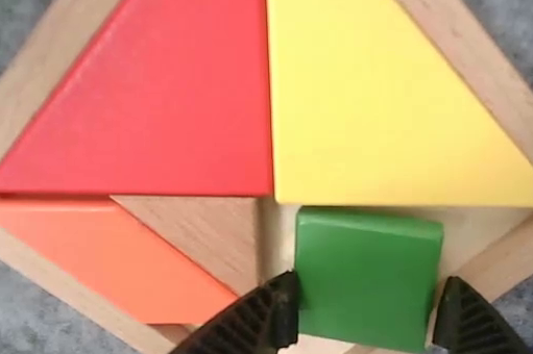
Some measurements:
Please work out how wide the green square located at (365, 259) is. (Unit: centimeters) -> approx. 3.6 centimeters
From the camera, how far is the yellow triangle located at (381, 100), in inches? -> approx. 4.2 inches
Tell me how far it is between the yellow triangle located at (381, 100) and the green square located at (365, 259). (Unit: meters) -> approx. 0.039 meters
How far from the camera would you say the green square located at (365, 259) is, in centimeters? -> approx. 11.8 centimeters
